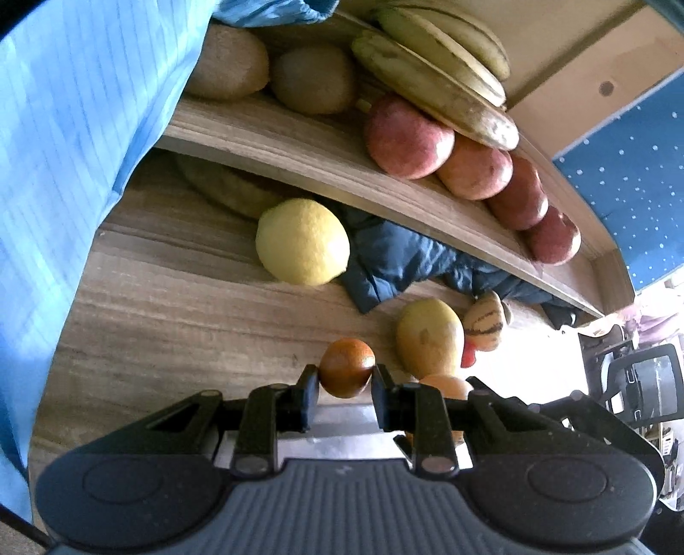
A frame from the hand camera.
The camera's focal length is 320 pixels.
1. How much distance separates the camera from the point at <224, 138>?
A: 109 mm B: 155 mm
B
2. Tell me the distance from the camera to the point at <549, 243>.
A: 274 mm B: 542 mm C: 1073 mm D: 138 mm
A
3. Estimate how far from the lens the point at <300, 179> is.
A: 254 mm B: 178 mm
B
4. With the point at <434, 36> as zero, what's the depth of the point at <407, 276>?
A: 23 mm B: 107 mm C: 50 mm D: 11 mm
B
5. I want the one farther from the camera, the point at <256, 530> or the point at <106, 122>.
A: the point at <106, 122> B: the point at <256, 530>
A
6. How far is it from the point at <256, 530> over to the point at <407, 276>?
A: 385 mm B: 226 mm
B
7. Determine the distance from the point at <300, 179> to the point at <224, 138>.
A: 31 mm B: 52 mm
B
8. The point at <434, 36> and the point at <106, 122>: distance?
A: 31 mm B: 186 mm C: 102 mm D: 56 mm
B
